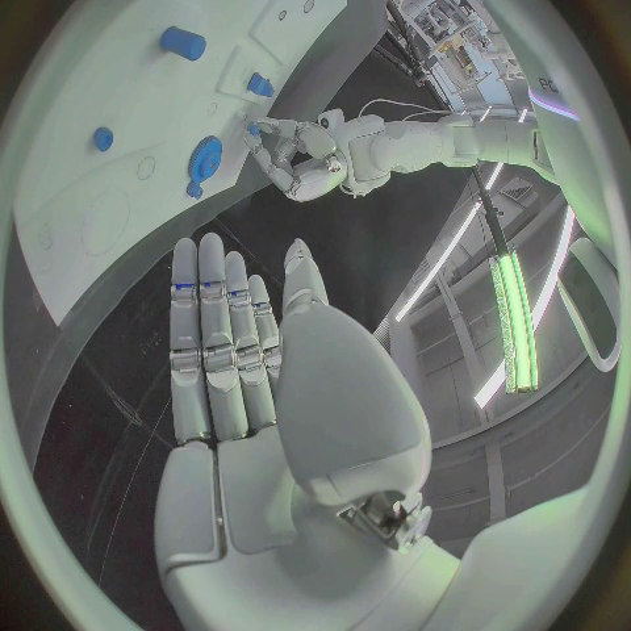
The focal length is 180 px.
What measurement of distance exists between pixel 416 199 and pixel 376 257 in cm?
42.6

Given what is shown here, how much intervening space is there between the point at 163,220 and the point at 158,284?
24.26 inches

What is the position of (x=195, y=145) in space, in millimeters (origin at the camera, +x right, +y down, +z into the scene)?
(-151, -180, 164)

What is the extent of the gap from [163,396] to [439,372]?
9.523 ft

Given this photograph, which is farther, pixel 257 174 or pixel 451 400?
pixel 451 400

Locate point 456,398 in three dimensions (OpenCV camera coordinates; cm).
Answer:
(186.1, 85.5, 168.7)

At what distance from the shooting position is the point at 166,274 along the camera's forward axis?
0.66 meters

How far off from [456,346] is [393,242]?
1.93m

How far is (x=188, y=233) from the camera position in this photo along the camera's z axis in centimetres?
30.2

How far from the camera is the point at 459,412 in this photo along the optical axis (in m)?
1.58

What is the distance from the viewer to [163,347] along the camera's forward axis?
1.940 ft

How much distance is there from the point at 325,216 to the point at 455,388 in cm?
232.9

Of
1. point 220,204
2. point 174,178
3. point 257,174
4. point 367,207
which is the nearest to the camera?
point 174,178

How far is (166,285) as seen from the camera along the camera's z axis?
0.65 m

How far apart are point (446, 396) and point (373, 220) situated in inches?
83.44

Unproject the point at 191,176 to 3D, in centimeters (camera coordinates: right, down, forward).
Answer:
(-16.8, -15.7, 19.0)

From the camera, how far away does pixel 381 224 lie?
3.276 feet

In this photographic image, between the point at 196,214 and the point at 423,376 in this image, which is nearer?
the point at 196,214

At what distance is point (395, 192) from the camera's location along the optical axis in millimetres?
917

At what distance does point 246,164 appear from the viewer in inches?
13.91

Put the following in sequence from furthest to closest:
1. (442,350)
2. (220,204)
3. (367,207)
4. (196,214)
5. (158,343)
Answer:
1. (442,350)
2. (367,207)
3. (158,343)
4. (220,204)
5. (196,214)

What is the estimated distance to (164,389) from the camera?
56.1 cm

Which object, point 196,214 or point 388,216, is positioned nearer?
point 196,214
